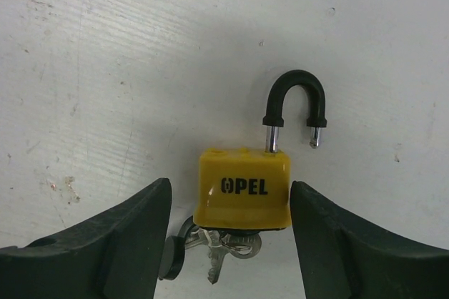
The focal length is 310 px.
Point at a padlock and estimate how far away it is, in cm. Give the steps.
Pixel: (243, 174)
Endpoints: (231, 229), (288, 72)
Size in pixels = sqrt((288 - 231)^2 + (229 - 72)^2) = 167 px
Physical size ≈ 8.1 cm
Distance from the camera = focal length * physical size / size in pixels = 310 * 8.1 / 167 = 15.0 cm
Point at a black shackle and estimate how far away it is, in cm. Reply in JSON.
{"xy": [294, 78], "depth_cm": 15.2}
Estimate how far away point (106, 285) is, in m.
0.074
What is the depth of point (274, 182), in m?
0.147
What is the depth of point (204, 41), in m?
0.151
